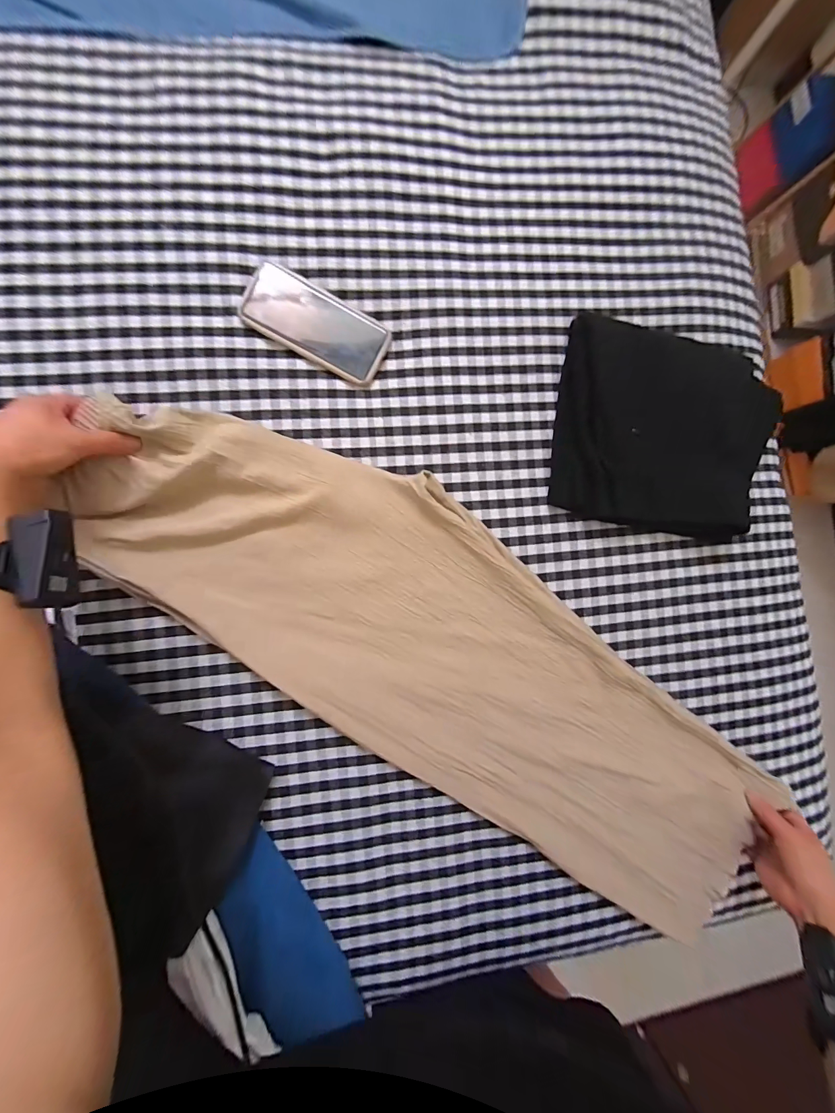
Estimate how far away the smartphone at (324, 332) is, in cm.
44.8
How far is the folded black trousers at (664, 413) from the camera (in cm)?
46.8
